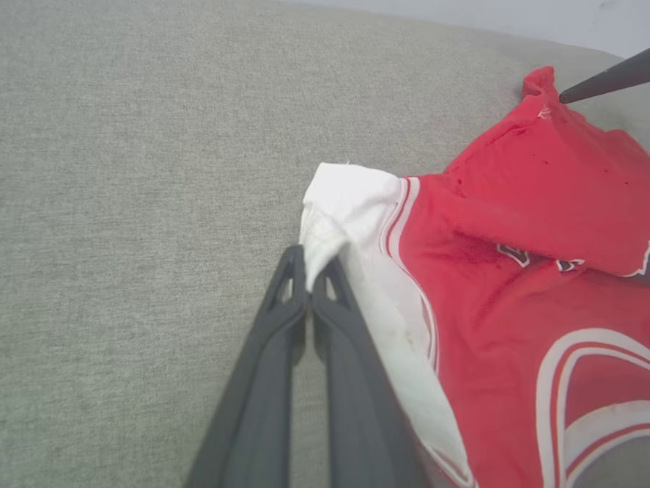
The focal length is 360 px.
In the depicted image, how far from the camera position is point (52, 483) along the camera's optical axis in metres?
0.142

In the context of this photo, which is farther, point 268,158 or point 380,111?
point 380,111

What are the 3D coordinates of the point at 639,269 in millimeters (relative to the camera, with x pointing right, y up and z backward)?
(212, -18, -237)

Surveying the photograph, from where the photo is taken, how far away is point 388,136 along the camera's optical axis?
0.901ft

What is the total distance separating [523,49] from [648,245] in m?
0.300

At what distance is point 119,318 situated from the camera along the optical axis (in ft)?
0.565

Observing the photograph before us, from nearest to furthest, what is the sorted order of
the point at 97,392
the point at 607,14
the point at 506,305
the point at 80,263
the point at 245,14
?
the point at 97,392, the point at 80,263, the point at 506,305, the point at 245,14, the point at 607,14

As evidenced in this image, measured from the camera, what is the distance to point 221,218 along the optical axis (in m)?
0.209

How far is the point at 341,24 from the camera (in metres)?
0.363

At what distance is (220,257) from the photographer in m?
0.198

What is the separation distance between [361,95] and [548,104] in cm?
17.8

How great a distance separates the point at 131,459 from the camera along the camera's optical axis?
15.2cm

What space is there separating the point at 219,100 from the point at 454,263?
0.198 metres

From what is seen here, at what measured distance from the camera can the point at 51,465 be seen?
144 mm

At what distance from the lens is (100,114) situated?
0.226 metres

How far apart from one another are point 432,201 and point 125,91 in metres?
0.222

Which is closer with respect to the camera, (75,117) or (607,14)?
(75,117)

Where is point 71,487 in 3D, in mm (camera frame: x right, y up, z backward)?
(-103, -100, -143)

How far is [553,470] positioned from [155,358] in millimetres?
205

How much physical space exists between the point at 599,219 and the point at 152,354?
301mm

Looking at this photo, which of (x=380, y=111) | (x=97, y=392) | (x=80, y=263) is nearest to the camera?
(x=97, y=392)

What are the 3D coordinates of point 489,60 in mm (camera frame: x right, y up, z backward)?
(182, 203, -385)

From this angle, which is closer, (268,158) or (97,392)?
(97,392)
